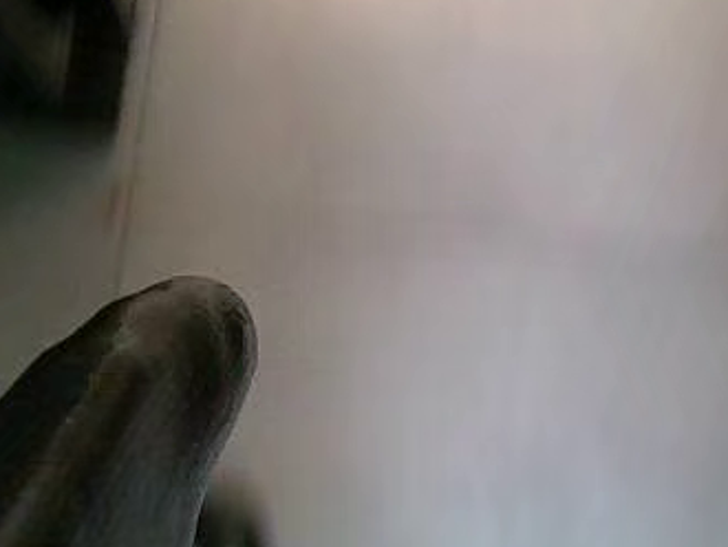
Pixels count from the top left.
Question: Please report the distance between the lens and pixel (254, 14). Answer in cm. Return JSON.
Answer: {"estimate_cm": 73.1}

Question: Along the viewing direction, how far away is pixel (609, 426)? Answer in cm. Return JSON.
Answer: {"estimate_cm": 67.0}

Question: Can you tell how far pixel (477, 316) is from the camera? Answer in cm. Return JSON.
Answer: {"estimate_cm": 68.5}

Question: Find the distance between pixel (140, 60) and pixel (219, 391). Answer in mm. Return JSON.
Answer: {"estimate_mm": 664}

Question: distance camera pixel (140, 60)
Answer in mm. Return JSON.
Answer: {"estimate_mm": 715}

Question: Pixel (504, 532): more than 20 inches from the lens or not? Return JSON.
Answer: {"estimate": true}

